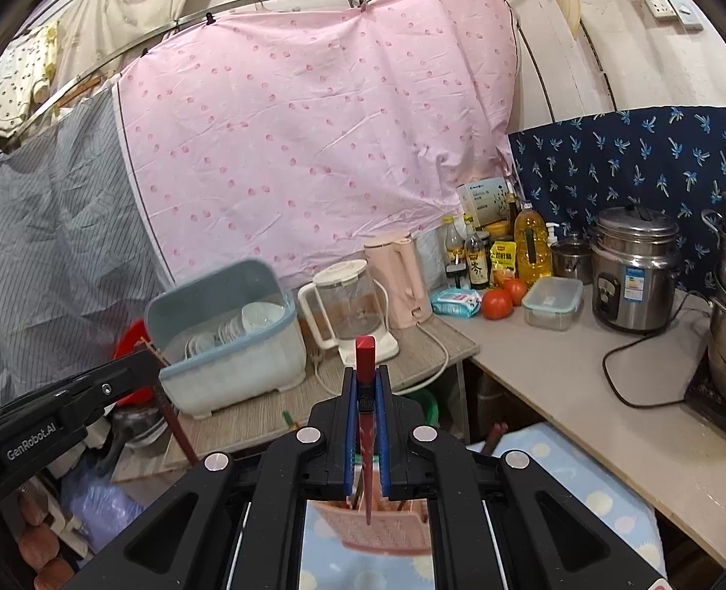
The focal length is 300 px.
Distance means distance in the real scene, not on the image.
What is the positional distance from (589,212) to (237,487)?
3.662 feet

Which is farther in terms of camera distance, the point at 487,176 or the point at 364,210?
the point at 487,176

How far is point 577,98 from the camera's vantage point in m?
0.64

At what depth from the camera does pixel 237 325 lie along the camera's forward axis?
769 millimetres

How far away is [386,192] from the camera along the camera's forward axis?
2.915 feet

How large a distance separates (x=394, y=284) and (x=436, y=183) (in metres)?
0.45

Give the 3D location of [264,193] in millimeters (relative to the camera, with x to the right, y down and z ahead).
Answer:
(-280, -288, 780)

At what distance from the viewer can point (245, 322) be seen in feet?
2.40

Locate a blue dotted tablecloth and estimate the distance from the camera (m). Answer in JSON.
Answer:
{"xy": [581, 490], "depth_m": 0.284}

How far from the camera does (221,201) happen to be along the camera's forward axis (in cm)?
75.0

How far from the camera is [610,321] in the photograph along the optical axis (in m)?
0.52

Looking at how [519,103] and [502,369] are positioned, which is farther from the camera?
[519,103]

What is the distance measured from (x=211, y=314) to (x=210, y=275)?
15.9 cm

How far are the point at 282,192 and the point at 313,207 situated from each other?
0.10 metres

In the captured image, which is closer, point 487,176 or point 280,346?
point 280,346

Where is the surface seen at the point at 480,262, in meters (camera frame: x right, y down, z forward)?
(0.385, -0.107, 0.924)

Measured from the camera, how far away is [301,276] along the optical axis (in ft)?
2.89

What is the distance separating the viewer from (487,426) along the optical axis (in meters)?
0.84
